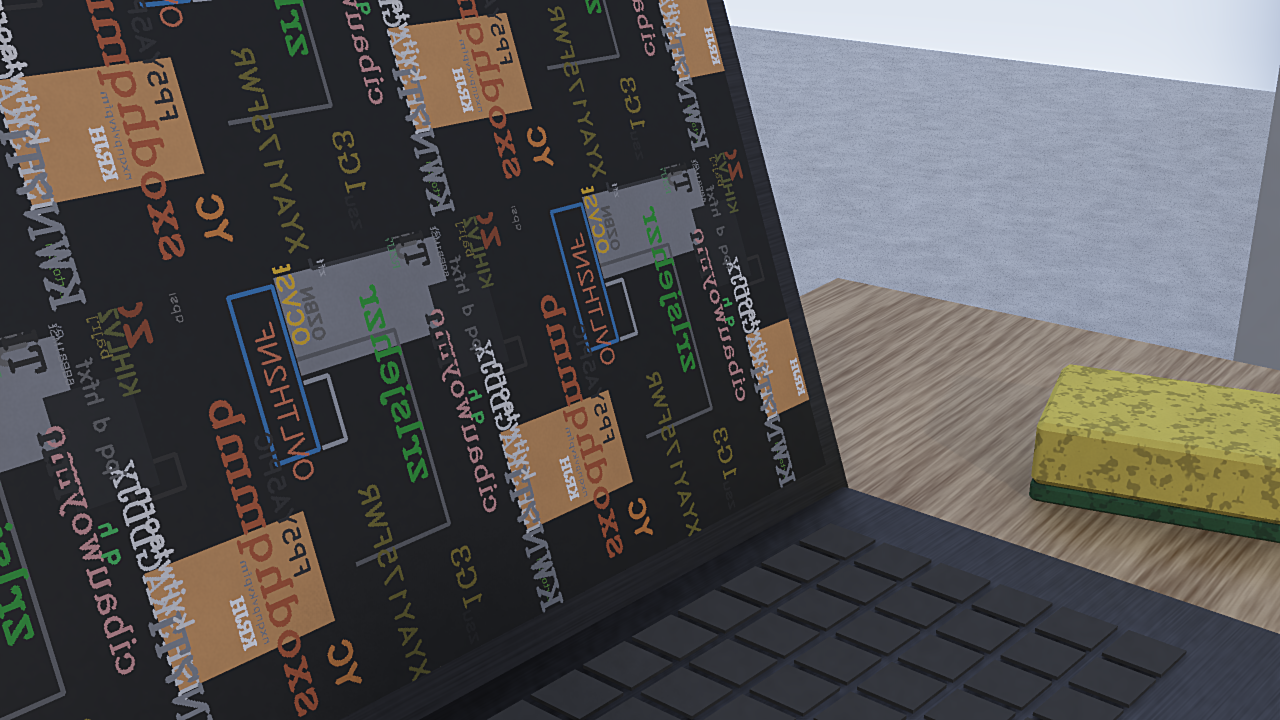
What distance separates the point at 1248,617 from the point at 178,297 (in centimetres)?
31.0

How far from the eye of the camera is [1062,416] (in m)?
0.536

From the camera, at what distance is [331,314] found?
38.1 cm

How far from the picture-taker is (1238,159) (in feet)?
12.809

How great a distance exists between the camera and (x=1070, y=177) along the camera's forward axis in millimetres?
3688

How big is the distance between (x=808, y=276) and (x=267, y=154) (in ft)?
8.456

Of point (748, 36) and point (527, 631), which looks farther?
point (748, 36)

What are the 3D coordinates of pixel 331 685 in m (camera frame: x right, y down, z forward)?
(-0.070, 0.074, 0.368)

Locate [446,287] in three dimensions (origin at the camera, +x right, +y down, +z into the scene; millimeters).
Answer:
(-48, -18, 407)

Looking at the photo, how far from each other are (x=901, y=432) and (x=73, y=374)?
33.5cm

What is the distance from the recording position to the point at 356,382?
0.384 meters

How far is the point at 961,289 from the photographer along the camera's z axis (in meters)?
2.868

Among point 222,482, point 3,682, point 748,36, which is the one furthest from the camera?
point 748,36

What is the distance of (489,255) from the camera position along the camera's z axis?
16.50 inches

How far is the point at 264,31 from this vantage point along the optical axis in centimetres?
37.7

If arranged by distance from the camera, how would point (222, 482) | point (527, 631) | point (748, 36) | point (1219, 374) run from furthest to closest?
point (748, 36), point (1219, 374), point (527, 631), point (222, 482)

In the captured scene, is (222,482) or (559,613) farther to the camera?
(559,613)

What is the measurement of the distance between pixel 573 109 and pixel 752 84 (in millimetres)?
4308

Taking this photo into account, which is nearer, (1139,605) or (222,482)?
(222,482)

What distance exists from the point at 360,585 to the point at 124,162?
10.9 centimetres

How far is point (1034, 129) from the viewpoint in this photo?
4179 millimetres

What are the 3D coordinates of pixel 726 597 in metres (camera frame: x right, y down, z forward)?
(0.024, 0.065, 0.444)

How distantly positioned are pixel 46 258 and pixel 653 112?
19.5 cm
